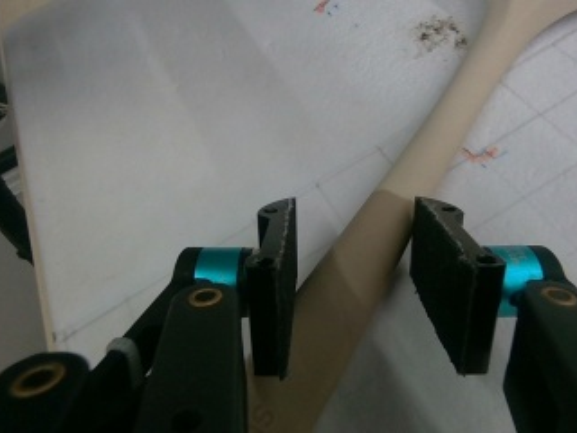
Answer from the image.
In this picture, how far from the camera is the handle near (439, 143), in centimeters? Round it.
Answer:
12 cm
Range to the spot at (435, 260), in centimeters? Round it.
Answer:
8 cm
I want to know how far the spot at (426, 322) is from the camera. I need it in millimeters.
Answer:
101 mm
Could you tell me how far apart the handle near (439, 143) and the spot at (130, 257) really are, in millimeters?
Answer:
108 mm
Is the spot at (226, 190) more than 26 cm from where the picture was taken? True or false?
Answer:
False
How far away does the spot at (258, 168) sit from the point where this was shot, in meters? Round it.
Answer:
0.14 m
